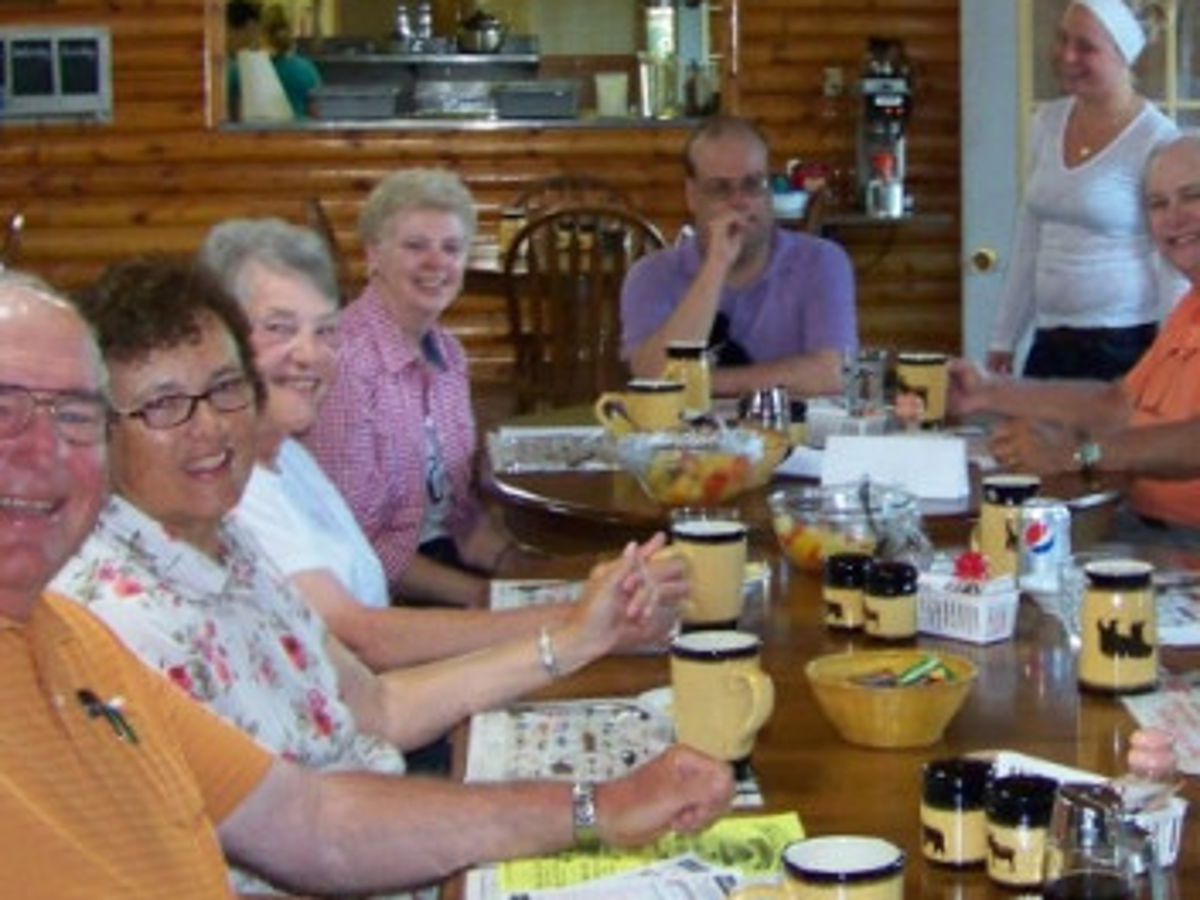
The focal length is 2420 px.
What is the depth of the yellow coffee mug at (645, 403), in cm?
382.2
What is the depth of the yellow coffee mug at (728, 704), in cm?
215.4
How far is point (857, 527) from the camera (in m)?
3.01
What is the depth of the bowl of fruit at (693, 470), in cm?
345.5
